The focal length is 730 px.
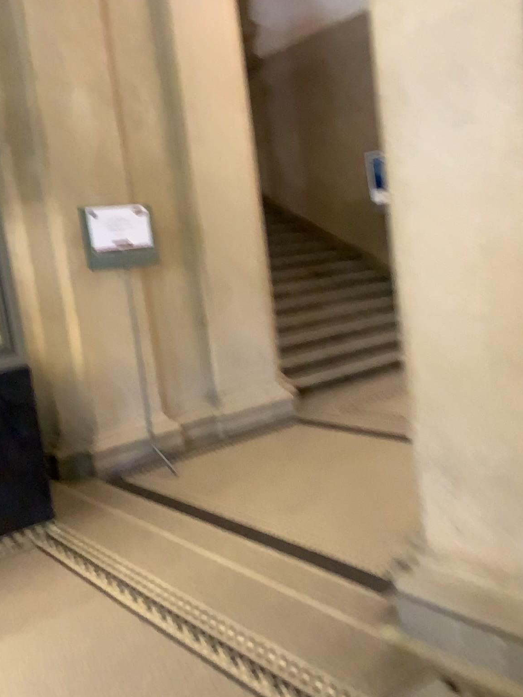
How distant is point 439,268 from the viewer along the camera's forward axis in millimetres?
2244

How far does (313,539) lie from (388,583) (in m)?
0.61

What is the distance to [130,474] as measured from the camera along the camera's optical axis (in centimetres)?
498

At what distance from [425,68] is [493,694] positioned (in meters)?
1.90

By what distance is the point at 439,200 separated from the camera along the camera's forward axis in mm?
2194

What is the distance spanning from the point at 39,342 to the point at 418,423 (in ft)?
10.9

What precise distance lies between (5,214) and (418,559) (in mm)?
3005

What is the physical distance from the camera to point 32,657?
109 inches

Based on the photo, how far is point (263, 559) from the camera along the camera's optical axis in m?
3.38

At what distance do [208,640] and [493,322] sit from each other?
1.58 metres

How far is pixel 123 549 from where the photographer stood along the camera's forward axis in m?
3.73

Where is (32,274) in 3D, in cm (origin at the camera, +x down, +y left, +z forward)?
(-49, 154, 496)

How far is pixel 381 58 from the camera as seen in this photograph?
2290mm

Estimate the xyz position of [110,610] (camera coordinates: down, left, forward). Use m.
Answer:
(1.11, 0.64, 3.09)

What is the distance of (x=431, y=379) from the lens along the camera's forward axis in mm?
2339

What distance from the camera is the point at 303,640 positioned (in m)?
2.62

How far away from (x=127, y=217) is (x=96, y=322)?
753 mm

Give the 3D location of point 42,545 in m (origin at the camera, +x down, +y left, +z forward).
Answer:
(1.06, 1.17, 3.93)
